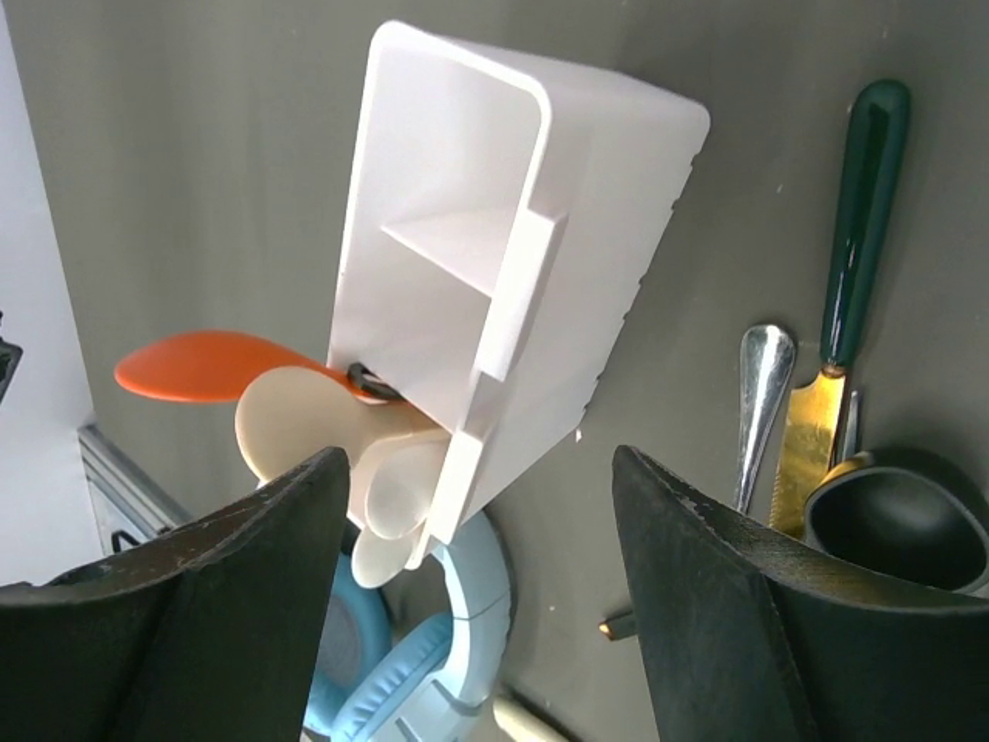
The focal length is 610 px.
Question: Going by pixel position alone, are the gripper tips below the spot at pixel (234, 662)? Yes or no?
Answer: No.

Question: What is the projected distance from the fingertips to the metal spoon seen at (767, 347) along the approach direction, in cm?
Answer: Something like 6.0 centimetres.

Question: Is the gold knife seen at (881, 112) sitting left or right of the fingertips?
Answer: I'd say right.

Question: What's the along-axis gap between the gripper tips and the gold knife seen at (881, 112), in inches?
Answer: The gold knife seen at (881, 112) is 3.1 inches ahead.

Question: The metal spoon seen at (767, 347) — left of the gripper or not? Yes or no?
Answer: No

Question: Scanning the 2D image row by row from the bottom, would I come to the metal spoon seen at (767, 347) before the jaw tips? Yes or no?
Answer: No.

